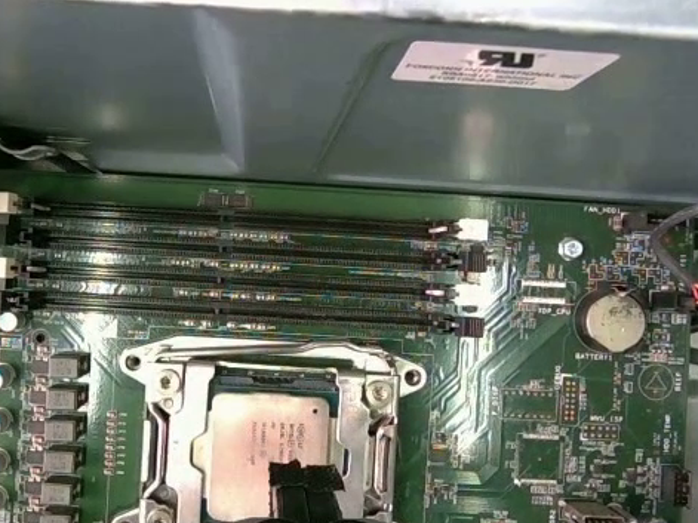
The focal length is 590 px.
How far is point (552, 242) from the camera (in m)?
0.201
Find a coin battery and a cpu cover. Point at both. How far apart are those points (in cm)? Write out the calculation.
Coin battery: at (609, 322), depth ≈ 19.5 cm
Cpu cover: at (181, 468), depth ≈ 19.1 cm
Gap across the image ≈ 15.0 cm
Depth gap = 19.5 − 19.1 = 0.4 cm
Distance = √(gap across the image² + depth gap²) = √(15.0² + 0.4²) = 15.0 cm
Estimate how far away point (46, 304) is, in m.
0.197
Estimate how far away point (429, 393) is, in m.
0.199
